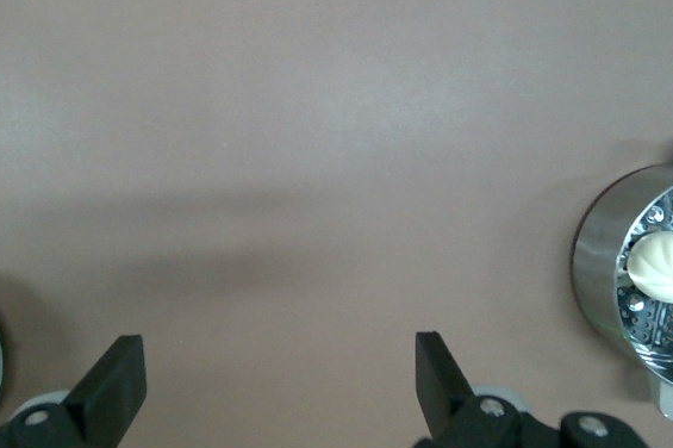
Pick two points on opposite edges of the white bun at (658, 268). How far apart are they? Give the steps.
Physical size ≈ 7.7 cm
Endpoints: (658, 231), (658, 299)
Size in pixels = 299 − 231 = 68 px
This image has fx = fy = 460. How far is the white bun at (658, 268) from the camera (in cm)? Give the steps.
Depth = focal length × physical size / size in pixels = 460 × 7.7 / 68 = 52.1 cm
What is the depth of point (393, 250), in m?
0.537
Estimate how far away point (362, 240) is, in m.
0.536
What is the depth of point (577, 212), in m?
0.532
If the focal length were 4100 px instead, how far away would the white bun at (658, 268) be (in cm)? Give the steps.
Depth = focal length × physical size / size in pixels = 4100 × 7.7 / 68 = 464.3 cm
